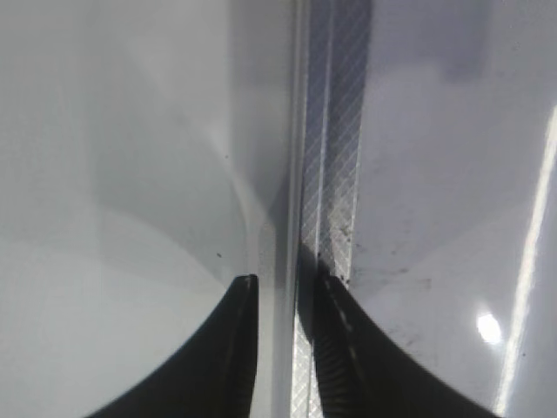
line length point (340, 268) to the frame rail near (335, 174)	0.028 m
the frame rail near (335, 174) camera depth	0.112 m
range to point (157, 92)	0.106 m
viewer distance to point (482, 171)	0.118 m
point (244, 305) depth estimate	0.098 m
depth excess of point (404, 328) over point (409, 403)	0.068 m
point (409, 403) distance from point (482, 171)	0.076 m
